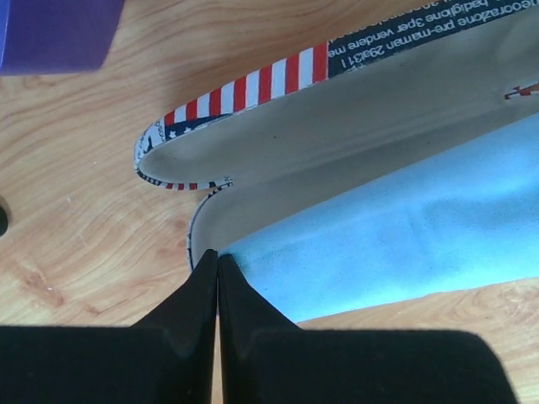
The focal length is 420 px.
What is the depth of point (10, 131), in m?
0.190
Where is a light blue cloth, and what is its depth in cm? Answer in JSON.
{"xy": [493, 214], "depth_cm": 12.7}
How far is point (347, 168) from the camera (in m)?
0.162
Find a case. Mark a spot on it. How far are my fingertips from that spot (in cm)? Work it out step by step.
Where the fingertips would meet: pixel (215, 256), depth ≈ 14.9 cm
Case: pixel (412, 181), depth ≈ 13.1 cm
Forward = object depth - fingertip depth = 13.1 - 14.9 = -1.8 cm
Right of the fingertips ≈ 6.2 cm
Down from the fingertips ≈ -2.6 cm
Straight-line distance = sqrt(forward^2 + right^2 + down^2) = sqrt((-1.8)^2 + 6.2^2 + (-2.6)^2) = 7.0 cm
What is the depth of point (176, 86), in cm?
17.4
